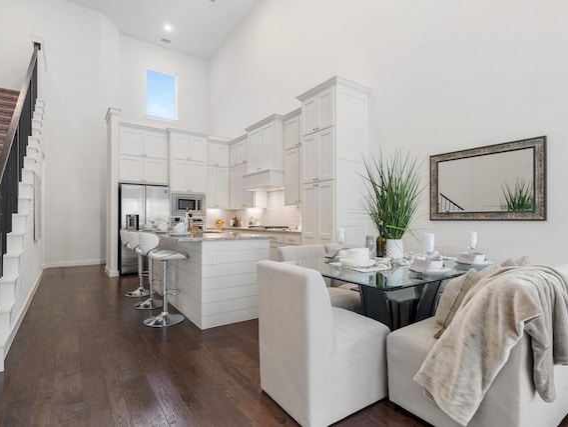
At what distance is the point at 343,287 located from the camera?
293 centimetres

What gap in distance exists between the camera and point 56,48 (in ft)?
22.2

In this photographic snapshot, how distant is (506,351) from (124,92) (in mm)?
9089

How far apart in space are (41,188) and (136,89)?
3681 millimetres

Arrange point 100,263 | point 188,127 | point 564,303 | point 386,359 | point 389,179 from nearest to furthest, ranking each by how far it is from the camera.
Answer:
point 564,303
point 386,359
point 389,179
point 100,263
point 188,127

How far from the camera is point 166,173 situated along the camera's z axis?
22.1ft

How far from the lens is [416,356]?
1.56 metres

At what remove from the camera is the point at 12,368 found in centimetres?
225

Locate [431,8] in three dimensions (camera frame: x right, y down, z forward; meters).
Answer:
(1.77, -2.45, 3.70)

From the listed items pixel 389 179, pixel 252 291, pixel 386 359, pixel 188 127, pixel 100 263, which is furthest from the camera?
pixel 188 127

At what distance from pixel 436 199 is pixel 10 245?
4388 mm

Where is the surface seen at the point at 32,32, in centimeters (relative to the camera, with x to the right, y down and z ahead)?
(-545, -392, 664)

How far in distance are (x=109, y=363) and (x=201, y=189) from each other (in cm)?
505

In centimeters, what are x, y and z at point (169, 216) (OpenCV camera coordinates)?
(-244, 6, 652)

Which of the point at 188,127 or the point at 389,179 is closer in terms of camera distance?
the point at 389,179

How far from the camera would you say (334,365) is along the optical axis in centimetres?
158

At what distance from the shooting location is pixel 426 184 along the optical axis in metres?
3.79

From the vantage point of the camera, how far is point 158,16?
7.32 metres

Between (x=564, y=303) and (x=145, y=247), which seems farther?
(x=145, y=247)

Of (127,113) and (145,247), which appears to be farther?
(127,113)

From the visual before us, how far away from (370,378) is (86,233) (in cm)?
724

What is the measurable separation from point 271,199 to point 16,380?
4.95 m

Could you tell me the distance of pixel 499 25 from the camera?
3.09 m
